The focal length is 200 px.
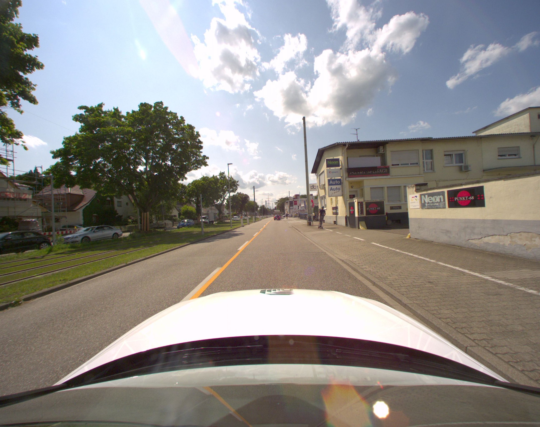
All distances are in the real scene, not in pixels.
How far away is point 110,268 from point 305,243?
7759 millimetres

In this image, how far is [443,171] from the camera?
18.6 m

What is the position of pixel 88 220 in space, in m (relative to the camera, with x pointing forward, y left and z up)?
(30.88, 28.28, -1.23)

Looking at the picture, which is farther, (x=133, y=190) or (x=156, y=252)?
(x=133, y=190)

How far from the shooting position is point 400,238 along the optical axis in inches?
356

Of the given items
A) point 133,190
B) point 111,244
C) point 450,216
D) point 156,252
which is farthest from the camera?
point 133,190

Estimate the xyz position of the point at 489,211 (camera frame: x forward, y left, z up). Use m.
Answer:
(5.68, -6.06, 0.02)

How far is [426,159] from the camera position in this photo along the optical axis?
18776mm

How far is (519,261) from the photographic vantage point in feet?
15.4

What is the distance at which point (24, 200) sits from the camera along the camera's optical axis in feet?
73.9

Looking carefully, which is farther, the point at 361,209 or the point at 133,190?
the point at 133,190

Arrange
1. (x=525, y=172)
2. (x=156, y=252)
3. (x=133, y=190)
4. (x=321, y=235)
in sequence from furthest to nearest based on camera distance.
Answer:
1. (x=133, y=190)
2. (x=321, y=235)
3. (x=156, y=252)
4. (x=525, y=172)

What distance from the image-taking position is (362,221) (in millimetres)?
14821

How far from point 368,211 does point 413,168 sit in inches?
275

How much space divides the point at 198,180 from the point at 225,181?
13787 mm

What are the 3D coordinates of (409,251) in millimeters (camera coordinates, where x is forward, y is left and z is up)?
(6593, -4424, -1252)

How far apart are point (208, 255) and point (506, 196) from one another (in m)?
9.13

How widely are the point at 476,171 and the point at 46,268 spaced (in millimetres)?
29759

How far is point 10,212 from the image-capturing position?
22017 mm

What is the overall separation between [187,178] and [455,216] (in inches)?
1153

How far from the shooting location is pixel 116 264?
6933 millimetres

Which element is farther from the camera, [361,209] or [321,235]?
[361,209]

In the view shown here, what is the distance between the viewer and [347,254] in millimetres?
6904
